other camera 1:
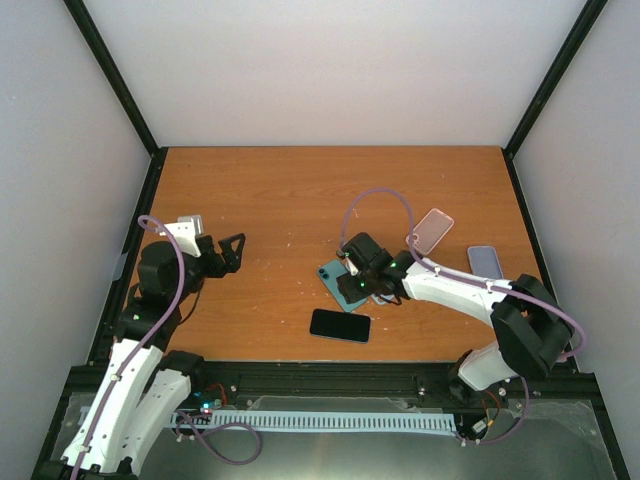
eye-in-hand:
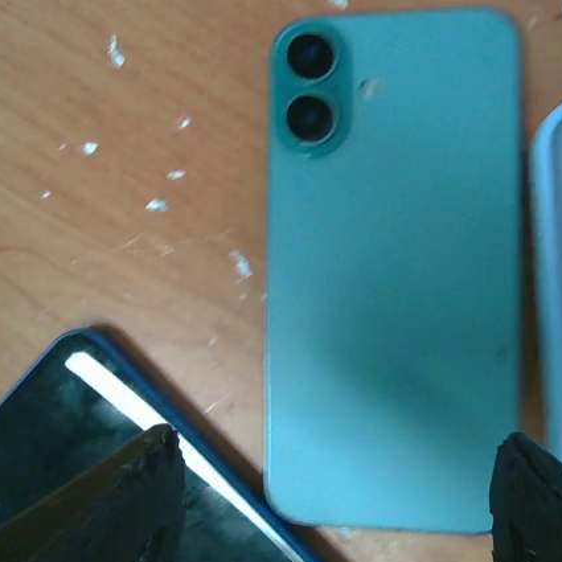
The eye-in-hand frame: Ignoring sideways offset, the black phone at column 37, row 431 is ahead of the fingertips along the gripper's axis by 5 centimetres.
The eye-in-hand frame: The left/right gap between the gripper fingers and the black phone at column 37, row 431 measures 9 centimetres to the left.
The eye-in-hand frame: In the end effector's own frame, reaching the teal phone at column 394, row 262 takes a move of 1 centimetre to the right, 1 centimetre up and 6 centimetres forward.
